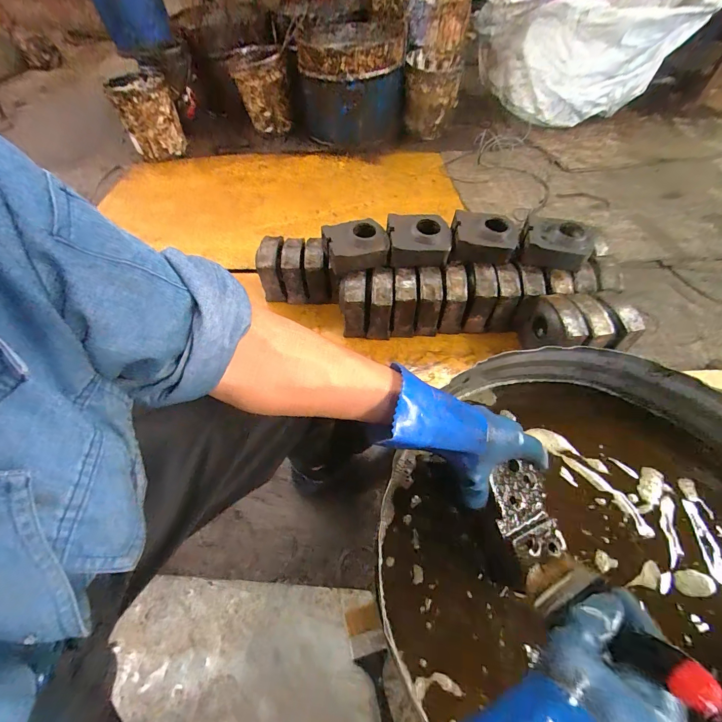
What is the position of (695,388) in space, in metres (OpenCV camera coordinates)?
(0.501, 0.041, 0.516)

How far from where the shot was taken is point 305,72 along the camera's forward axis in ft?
5.76

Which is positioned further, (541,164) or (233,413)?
(541,164)

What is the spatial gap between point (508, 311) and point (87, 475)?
1.04 m

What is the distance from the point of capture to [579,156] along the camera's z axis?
66.11 inches

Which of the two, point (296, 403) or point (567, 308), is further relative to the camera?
point (567, 308)

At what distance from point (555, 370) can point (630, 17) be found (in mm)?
1900

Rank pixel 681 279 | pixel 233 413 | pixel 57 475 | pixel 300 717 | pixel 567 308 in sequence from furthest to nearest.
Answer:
pixel 681 279 > pixel 567 308 > pixel 300 717 > pixel 233 413 > pixel 57 475

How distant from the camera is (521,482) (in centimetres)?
41.3

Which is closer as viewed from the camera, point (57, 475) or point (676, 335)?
point (57, 475)

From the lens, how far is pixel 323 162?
6.306ft

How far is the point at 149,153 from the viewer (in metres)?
2.01

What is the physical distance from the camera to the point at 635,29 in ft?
4.77

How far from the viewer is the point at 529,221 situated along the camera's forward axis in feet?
3.43

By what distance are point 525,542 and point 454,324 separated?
79.5cm

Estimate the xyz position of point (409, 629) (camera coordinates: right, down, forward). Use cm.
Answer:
(6.0, 33.1, 42.4)

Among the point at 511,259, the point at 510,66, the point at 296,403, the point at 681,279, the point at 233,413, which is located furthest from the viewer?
the point at 510,66

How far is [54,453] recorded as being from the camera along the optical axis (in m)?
0.20

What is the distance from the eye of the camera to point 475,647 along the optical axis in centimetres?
40.8

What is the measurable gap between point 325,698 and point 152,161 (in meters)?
2.56

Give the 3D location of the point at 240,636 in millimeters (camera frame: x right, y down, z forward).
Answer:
(-227, 519, 649)

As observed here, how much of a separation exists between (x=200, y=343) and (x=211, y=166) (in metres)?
2.10

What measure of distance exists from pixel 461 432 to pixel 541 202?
1680 millimetres
